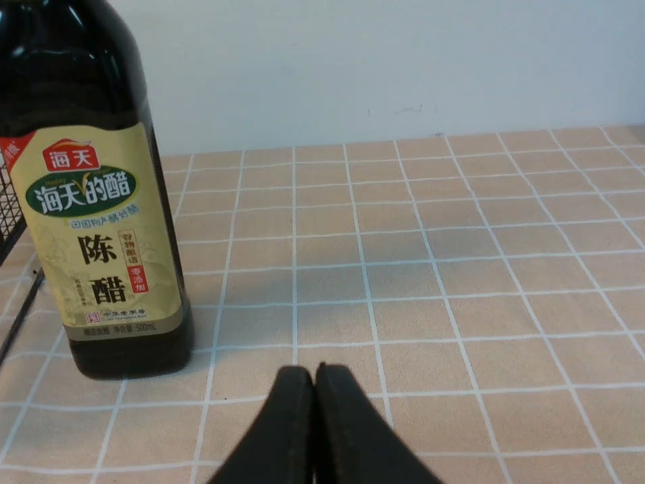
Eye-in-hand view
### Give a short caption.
Dark bottle on a tiled surface

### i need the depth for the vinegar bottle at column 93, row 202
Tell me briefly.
The distance from the camera to the vinegar bottle at column 93, row 202 is 270 mm.

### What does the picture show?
A dark bottle with a yellow label in Chinese stands at the left of a tiled surface against a pale wall, with dark gripper fingers at the bottom edge.

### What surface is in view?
It is a tan tiled surface with pale grout lines.

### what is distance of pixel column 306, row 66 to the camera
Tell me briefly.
The estimated depth of pixel column 306, row 66 from the camera is 545 mm.

